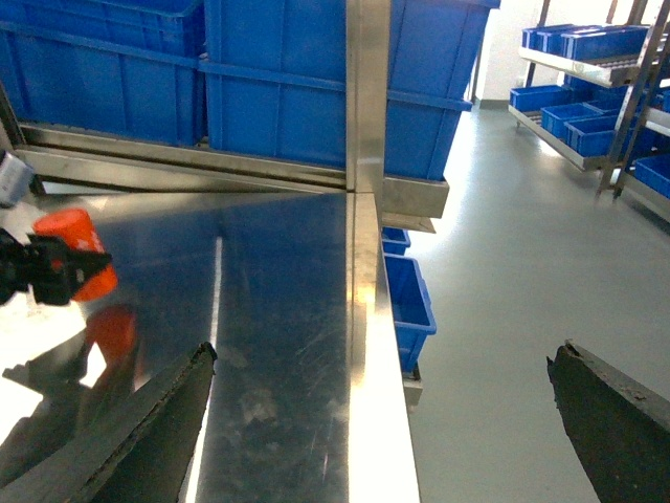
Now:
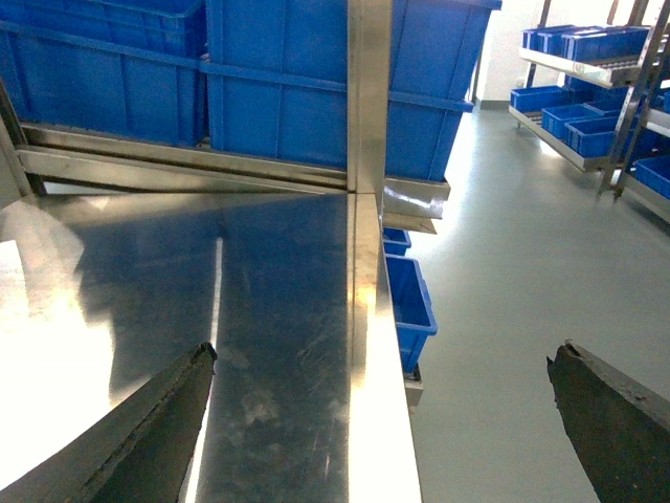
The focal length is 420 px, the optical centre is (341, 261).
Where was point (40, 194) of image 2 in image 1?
[39, 194]
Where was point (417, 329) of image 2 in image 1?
[416, 328]
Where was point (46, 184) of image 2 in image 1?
[45, 184]
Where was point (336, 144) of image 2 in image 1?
[335, 143]
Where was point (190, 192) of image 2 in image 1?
[188, 191]
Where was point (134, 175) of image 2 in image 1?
[133, 175]
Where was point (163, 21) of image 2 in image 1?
[162, 20]
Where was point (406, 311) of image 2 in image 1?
[405, 311]
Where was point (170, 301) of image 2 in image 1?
[168, 300]
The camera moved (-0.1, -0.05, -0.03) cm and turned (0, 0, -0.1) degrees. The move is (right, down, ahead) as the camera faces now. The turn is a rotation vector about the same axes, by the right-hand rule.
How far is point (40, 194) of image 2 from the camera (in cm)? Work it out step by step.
In image 1: (39, 194)
Lens distortion: small
With the camera's turn undone = (39, 194) rotated by (0, 0, 0.1) degrees = (39, 193)
Parallax in x = 39 - 40 = -1 px, too small to triangulate
Estimated depth ≈ 75.7 cm
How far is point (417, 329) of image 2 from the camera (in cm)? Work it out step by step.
In image 1: (416, 328)
Lens distortion: small
With the camera's turn undone = (416, 328) rotated by (0, 0, 0.1) degrees = (416, 328)
Parallax in x = 416 - 417 = -1 px, too small to triangulate
Estimated depth ≈ 104.6 cm
